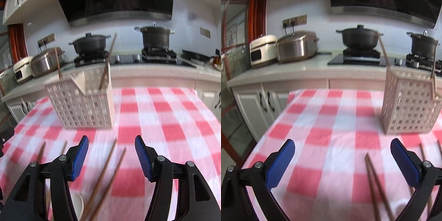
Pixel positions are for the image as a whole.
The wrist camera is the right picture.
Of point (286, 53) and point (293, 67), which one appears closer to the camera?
point (293, 67)

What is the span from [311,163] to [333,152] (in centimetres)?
5.1

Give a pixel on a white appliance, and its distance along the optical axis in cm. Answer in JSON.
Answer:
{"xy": [262, 48], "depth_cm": 65.1}

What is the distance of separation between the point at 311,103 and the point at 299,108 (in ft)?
0.16

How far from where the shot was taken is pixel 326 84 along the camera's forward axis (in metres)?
0.50

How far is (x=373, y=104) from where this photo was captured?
0.38 m

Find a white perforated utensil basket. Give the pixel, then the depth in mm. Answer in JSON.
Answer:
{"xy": [410, 104], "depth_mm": 198}

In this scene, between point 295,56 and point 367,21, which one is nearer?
point 295,56

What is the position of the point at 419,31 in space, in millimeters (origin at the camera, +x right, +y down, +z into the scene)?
(771, -722, 645)

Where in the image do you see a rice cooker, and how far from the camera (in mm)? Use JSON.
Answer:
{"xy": [297, 45], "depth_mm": 611}

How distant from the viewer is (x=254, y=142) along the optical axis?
43.30 inches

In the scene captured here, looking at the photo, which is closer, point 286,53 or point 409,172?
point 409,172

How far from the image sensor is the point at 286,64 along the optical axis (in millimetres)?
676

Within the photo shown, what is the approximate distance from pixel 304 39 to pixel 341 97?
0.48m

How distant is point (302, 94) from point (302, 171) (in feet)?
1.15

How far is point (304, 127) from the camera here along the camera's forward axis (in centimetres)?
30.1

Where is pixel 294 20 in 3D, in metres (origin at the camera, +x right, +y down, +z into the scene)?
(-0.372, -0.824, 0.806)

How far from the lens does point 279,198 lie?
5.69 inches

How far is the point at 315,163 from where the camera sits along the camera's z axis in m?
0.21

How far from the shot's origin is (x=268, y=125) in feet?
2.43
